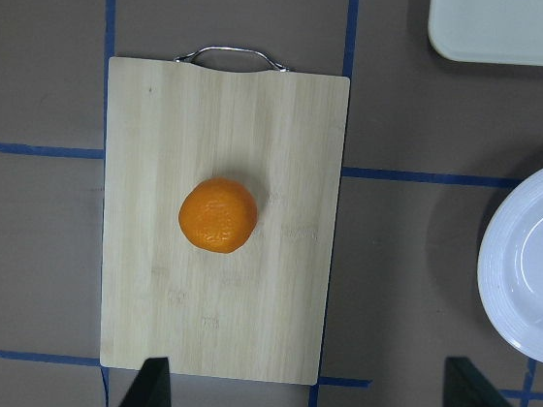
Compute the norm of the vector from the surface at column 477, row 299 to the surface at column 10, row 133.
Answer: ~53.2 centimetres
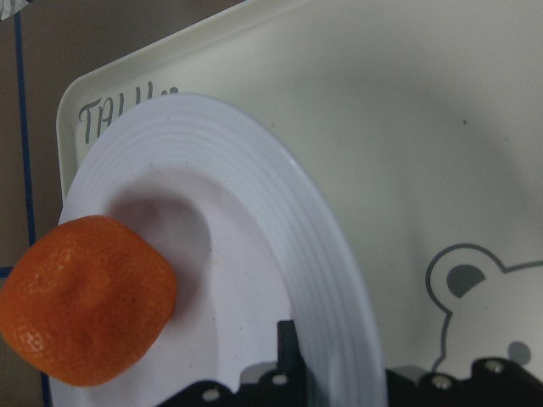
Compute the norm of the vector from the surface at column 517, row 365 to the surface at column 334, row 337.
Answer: ~5.1 centimetres
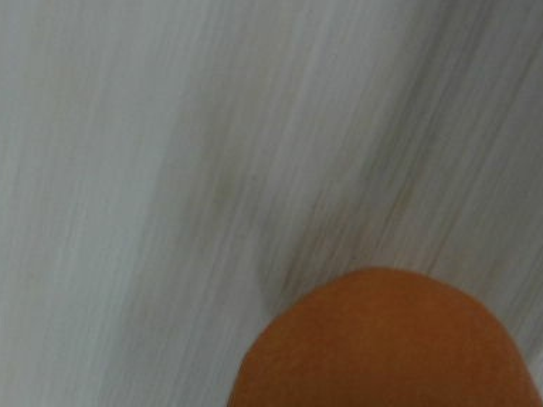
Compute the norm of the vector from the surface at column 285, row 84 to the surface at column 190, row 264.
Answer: ~5.3 centimetres
